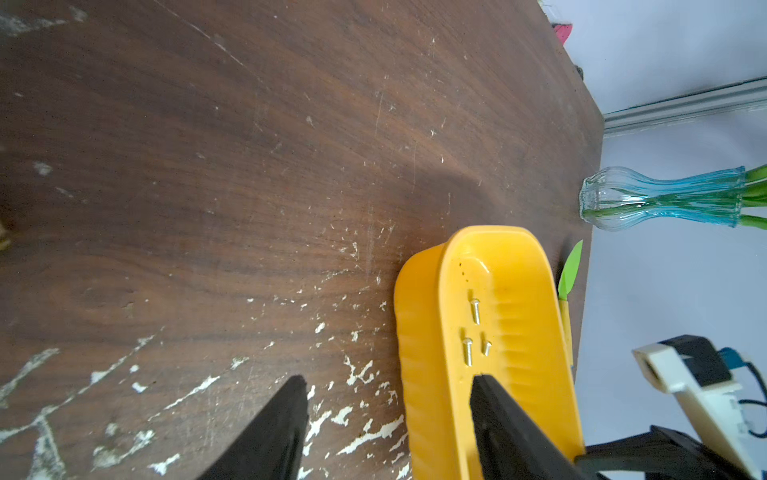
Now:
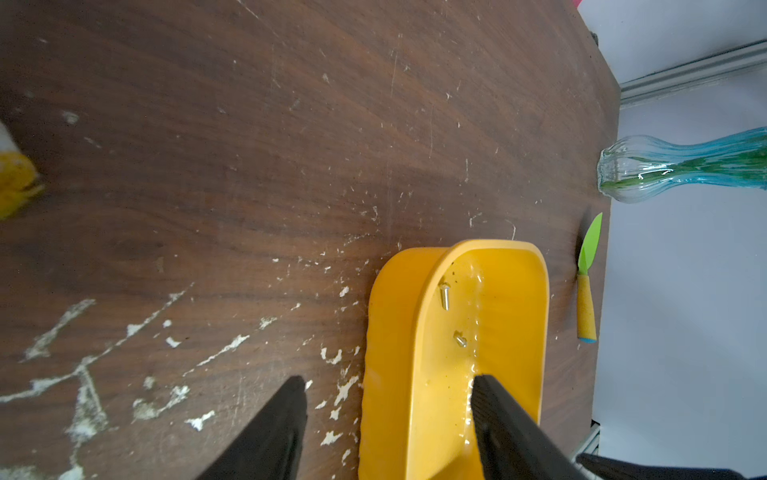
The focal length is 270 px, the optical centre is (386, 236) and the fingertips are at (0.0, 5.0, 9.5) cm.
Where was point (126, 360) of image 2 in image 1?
[89, 408]
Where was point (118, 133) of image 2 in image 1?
[92, 181]
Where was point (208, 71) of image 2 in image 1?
[189, 118]
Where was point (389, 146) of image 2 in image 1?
[371, 184]
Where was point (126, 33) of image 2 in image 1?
[106, 85]
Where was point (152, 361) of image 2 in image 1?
[116, 407]
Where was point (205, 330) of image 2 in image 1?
[174, 373]
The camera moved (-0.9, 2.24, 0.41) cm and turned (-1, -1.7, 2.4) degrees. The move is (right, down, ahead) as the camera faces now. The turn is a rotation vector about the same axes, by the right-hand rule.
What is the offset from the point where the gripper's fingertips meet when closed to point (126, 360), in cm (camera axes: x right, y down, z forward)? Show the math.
Match in image 1: (89, 408)
Lens distortion: small
Corrected for the turn = (89, 408) rotated by (1, 1.7, -2.4) degrees = (116, 408)
Parallax in y = 408 - 360 = 48 px
Pixels from centre = 408 - 236 = 172 px
Depth = (focal length * move down - pixels from centre * move ahead) / parallax = (270 * 2.24 - 172 * 0.41) / 48 = (604.8 - 70.52) / 48 = 534.28 / 48 = 11.1 cm
Right of the camera ~ -10.7 cm
Down from the camera ~ 4.8 cm
From the fingertips = (right, down, depth) - fingertips = (-10.7, 4.8, 11.1) - (0.0, 5.0, 9.5) = (-10.7, -0.2, 1.6) cm
Would closing now pinch that exact spot? no
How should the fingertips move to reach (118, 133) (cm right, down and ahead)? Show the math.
Match in image 1: (92, 181)
Lens distortion: small
Corrected for the turn = (92, 181) rotated by (1, 1.7, -2.4) degrees = (106, 190)
Parallax in y = 190 - 133 = 57 px
Pixels from centre = 190 - 236 = -46 px
Depth = (focal length * move down - pixels from centre * move ahead) / parallax = (270 * 2.24 - (-46) * 0.41) / 57 = (604.8 - (-18.86)) / 57 = 623.66 / 57 = 10.9 cm
Right of the camera ~ -10.9 cm
Down from the camera ~ -3.9 cm
From the fingertips = (right, down, depth) - fingertips = (-10.9, -3.9, 10.9) - (0.0, 5.0, 9.5) = (-10.9, -8.9, 1.4) cm
Would closing now pinch that exact spot? no
